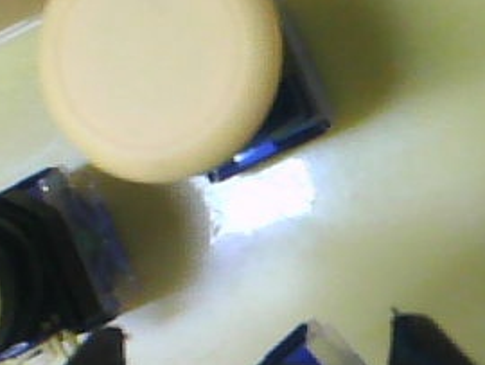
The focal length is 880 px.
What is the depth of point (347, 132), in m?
0.20
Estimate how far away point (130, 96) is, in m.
0.13
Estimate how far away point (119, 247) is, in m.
0.21
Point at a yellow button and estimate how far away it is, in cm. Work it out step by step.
Location: (160, 44)
Edges: (40, 56), (281, 56)
Span in the image = 281 - 40 = 241 px
True span: about 3.8 cm
Distance = focal length * true span / span in the image = 880 * 3.8 / 241 = 13.9 cm
